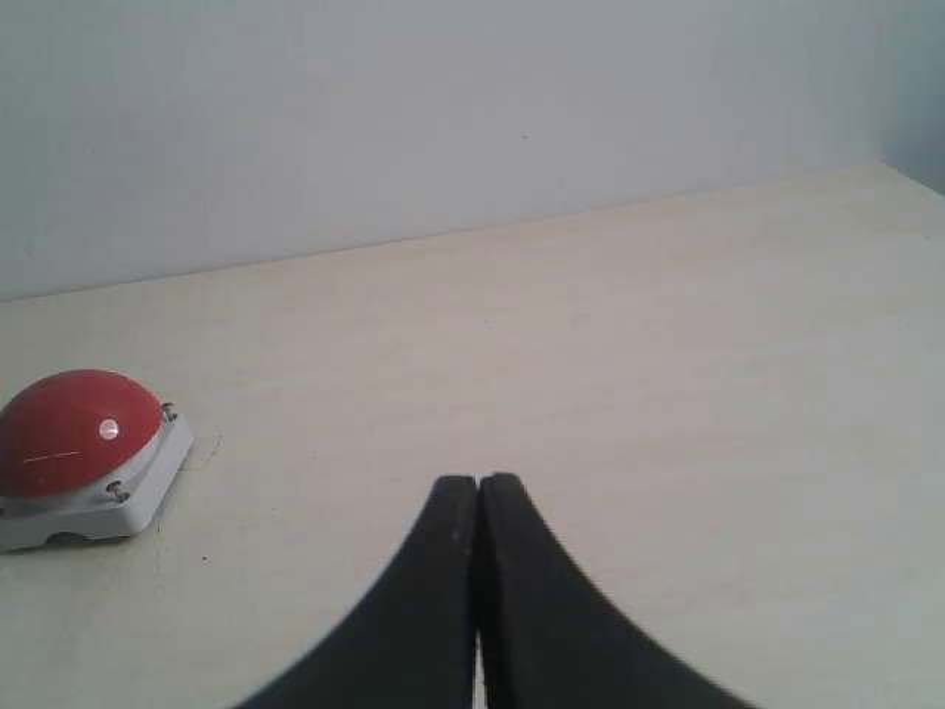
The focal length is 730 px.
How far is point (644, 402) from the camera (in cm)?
43.5
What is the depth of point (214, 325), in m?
0.591
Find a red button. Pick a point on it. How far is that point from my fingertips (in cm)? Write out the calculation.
Where the fingertips would meet: pixel (479, 527), depth ~ 12.0 cm
Red button: pixel (74, 429), depth ~ 37.9 cm
Forward = object depth - fingertip depth = 37.9 - 12.0 = 25.9 cm
Right of the fingertips ~ -20.6 cm
Down from the fingertips ~ 2.1 cm
Straight-line distance = sqrt(forward**2 + right**2 + down**2) = sqrt(25.9**2 + (-20.6)**2 + 2.1**2) = 33.2 cm
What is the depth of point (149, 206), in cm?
65.6
